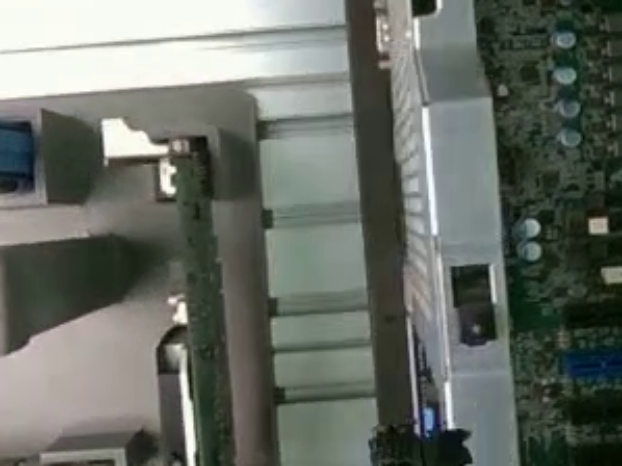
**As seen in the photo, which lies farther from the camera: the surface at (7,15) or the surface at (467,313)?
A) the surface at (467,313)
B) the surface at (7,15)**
B

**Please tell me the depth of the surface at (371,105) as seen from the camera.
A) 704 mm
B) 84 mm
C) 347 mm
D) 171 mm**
C

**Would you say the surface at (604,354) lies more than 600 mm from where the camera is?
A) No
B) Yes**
A

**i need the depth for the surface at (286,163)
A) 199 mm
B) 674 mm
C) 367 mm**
C

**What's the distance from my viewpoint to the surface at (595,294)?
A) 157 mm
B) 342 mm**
B

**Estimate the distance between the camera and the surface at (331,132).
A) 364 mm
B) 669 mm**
A

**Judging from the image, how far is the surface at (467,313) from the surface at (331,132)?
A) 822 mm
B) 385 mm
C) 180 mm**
C

